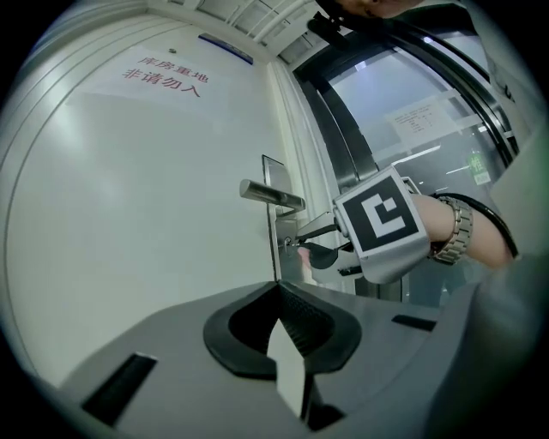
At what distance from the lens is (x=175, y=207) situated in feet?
0.468

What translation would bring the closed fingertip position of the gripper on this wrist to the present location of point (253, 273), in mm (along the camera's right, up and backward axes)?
(-45, -36, -91)

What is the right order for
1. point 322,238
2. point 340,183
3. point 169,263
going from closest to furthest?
point 169,263 < point 322,238 < point 340,183

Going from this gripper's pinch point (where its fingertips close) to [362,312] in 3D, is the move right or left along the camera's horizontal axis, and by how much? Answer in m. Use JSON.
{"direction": "right", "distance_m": 0.039}

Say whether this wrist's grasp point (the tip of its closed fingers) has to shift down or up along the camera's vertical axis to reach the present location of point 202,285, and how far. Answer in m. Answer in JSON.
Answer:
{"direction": "down", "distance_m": 0.033}

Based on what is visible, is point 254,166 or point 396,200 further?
point 254,166

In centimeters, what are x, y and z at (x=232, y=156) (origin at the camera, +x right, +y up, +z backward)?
(-8.2, 11.7, -22.1)

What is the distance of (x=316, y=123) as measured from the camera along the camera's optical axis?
582 mm

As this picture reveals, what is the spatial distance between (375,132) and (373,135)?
23 millimetres

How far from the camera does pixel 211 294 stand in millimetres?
149

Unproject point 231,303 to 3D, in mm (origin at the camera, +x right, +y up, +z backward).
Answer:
(-26, -50, -66)

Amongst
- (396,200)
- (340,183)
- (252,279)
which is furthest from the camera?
(340,183)

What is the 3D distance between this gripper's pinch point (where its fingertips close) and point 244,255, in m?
0.106

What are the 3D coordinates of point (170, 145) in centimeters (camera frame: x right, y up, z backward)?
(-15.7, 11.0, -14.5)

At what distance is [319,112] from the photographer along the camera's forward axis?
0.647 metres

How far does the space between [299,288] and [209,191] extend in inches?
6.93

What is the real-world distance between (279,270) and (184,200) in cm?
19.2

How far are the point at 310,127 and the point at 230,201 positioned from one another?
406 millimetres

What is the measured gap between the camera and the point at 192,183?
16.4cm

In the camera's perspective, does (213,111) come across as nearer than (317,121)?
Yes

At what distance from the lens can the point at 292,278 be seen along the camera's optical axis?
0.800ft

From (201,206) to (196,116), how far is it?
0.584 ft

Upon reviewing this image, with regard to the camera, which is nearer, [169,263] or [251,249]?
[169,263]

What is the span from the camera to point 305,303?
7.1cm

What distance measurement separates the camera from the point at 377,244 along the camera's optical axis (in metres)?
0.077

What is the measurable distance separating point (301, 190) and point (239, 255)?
0.671 ft

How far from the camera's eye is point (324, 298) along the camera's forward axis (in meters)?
0.072
